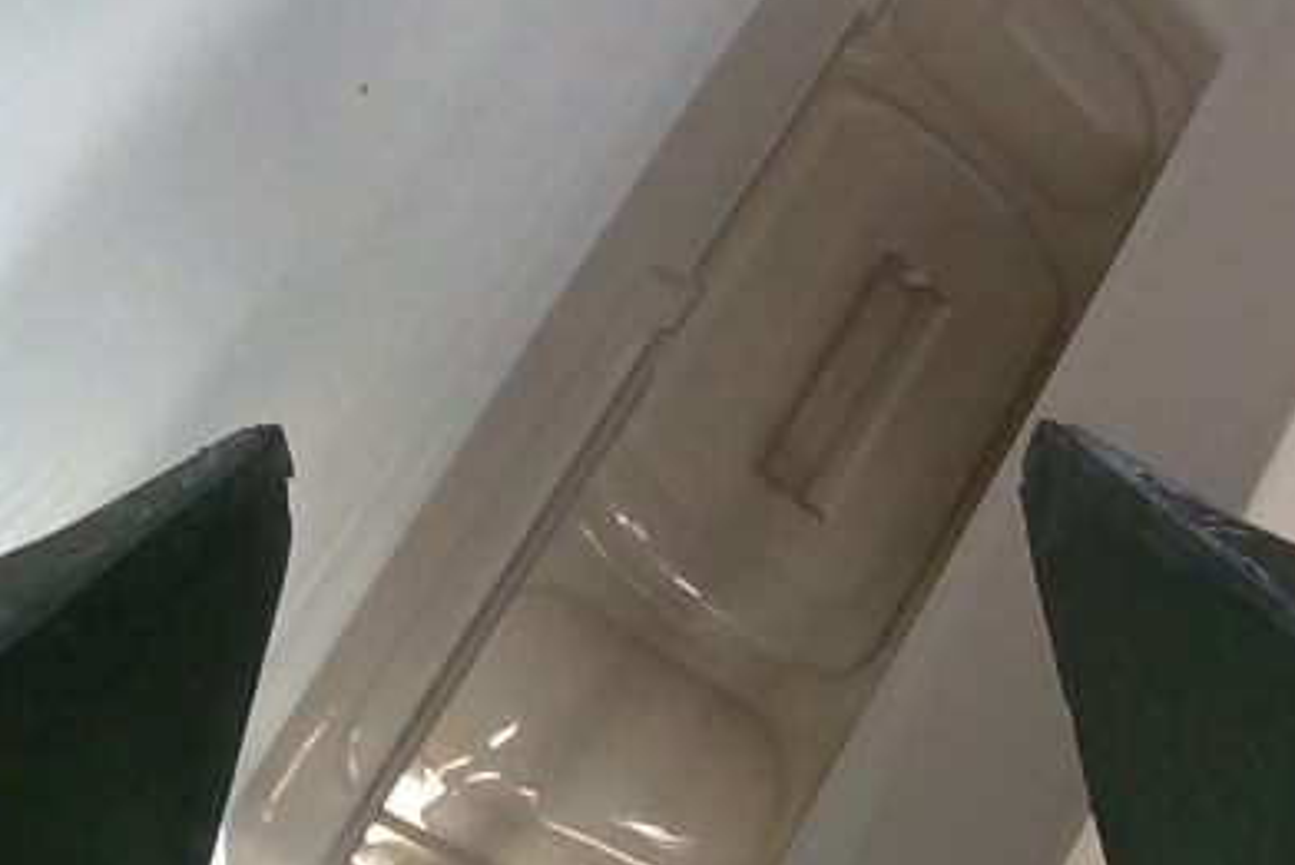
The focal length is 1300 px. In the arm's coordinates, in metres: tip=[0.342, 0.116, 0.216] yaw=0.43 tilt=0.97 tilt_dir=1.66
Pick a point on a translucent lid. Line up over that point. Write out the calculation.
Translucent lid: pixel (826, 429)
Going straight down, the gripper lands at: (314, 381)
Error right in the picture ≈ 0.157 m
Error up in the picture ≈ -0.019 m
Picture right, in the arm's axes = (cos(yaw), sin(yaw)) = (cos(0.43), sin(0.43)) = (0.909, 0.417)
Picture up, in the arm's axes = (-sin(yaw), cos(yaw)) = (-0.417, 0.909)
Move = error right · picture right + error up · picture up = 0.157 · (0.909, 0.417) + (-0.019) · (-0.417, 0.909) = (0.151, 0.048) m
New position = tip + move = (0.342, 0.116) + (0.151, 0.048) = (0.493, 0.164) m
Length of the move = √(0.151² + 0.048²) = 0.158 m
Lined up before moving (within 0.02 m)? 0.158 ≥ 0.02, so no
